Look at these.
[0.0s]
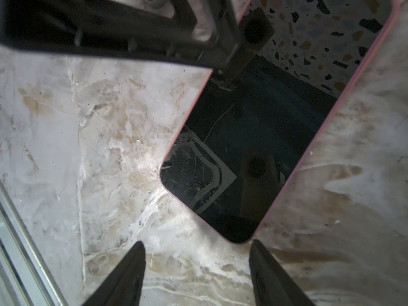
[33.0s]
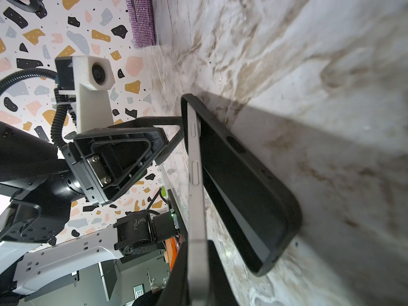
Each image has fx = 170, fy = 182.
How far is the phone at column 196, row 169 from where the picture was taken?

9.4 centimeters

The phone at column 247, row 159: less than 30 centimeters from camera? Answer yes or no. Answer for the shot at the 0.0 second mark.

Yes

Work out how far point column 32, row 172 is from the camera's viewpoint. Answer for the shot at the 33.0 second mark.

17.5 centimeters

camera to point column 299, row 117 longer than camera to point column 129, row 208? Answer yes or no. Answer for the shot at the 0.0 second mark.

No

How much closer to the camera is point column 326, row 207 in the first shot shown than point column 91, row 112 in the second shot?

7.8 centimeters

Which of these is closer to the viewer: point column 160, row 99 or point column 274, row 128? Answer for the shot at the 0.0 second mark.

Point column 274, row 128

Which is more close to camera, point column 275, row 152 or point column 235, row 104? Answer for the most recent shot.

Point column 275, row 152

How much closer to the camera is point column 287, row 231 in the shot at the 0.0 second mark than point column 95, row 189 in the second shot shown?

4.8 centimeters

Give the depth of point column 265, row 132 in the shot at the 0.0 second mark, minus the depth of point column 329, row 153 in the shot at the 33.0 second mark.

4.9 centimeters

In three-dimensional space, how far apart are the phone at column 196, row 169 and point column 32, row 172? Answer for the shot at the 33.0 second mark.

19.6 centimeters

